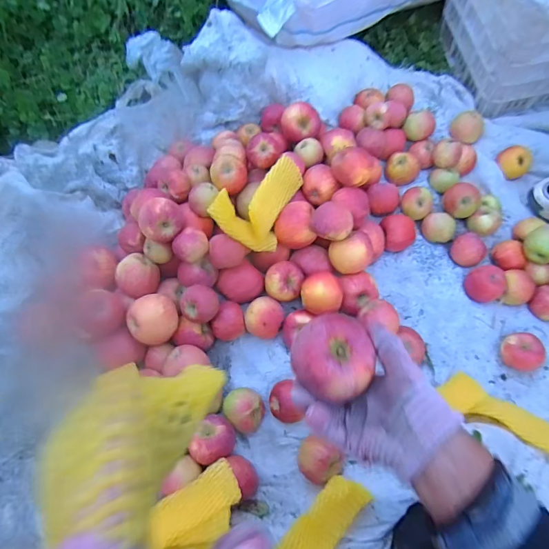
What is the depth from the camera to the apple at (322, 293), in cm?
71.2
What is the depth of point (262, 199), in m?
0.691
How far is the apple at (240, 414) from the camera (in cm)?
71.1
